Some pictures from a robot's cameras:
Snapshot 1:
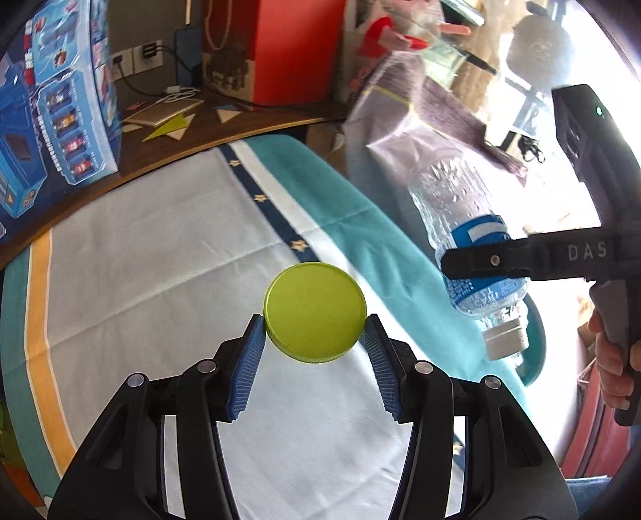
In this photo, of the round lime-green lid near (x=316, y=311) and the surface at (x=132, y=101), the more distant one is the surface at (x=132, y=101).
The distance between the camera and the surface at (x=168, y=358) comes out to seventeen centimetres.
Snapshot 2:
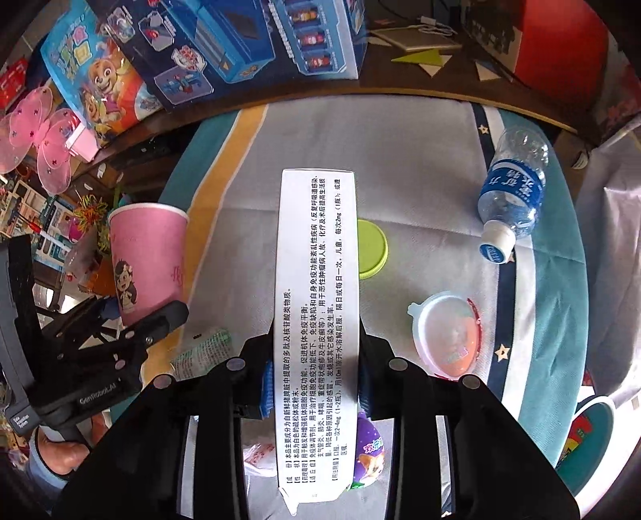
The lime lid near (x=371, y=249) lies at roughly twenty-one centimetres from the camera.
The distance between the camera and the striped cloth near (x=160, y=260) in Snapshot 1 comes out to twenty-three centimetres.
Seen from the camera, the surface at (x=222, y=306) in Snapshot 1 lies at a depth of twenty-one centimetres.
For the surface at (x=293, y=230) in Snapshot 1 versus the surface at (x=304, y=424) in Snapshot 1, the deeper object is the surface at (x=293, y=230) in Snapshot 1.
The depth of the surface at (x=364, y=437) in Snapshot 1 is sixteen centimetres.
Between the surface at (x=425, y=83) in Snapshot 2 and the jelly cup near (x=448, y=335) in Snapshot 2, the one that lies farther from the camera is the surface at (x=425, y=83) in Snapshot 2.
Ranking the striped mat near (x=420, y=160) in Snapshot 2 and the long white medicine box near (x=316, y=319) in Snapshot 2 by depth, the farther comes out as the striped mat.
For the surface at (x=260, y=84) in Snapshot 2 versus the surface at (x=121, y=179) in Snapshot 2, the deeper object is the surface at (x=121, y=179) in Snapshot 2.
